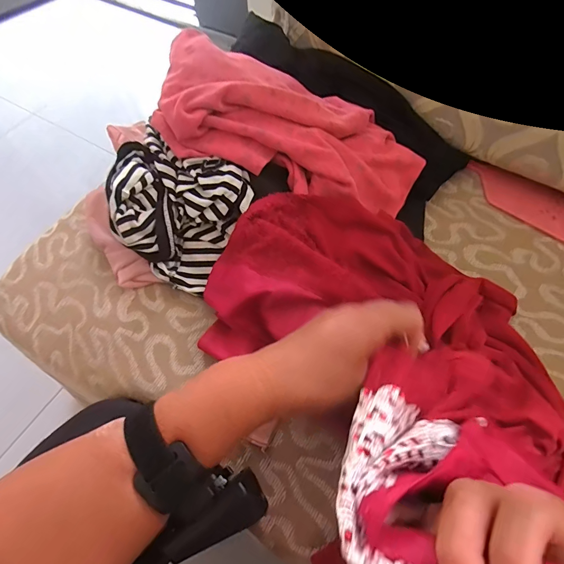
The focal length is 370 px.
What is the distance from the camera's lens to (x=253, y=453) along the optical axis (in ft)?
1.14

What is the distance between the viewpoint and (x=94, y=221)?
0.47 metres

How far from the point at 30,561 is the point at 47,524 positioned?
0.02 m

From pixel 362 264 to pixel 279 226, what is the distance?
0.335ft

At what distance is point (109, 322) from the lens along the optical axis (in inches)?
16.41

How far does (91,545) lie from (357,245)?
0.33 meters

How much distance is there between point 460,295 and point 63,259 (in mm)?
481

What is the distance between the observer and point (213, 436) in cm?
23.3

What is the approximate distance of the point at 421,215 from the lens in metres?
0.47

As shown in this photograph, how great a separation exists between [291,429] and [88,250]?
34.3 cm

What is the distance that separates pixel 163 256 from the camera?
0.41 m

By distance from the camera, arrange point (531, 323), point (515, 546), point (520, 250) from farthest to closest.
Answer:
point (520, 250) > point (531, 323) > point (515, 546)

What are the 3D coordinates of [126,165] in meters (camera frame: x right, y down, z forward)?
(-0.185, -0.140, 0.439)

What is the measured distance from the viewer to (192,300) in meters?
0.42

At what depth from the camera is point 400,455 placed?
209 mm

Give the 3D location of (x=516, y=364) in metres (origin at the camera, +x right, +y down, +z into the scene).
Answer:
(0.232, 0.081, 0.363)

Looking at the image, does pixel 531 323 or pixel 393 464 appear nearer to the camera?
pixel 393 464

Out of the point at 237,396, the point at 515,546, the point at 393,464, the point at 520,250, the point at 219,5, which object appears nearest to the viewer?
the point at 515,546

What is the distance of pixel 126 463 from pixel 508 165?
1.775 feet

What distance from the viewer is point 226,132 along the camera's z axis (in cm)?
40.7

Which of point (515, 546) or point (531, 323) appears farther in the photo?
point (531, 323)

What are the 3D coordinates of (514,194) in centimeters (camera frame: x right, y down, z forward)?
(31.0, -11.7, 49.1)

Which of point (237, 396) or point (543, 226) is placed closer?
point (237, 396)
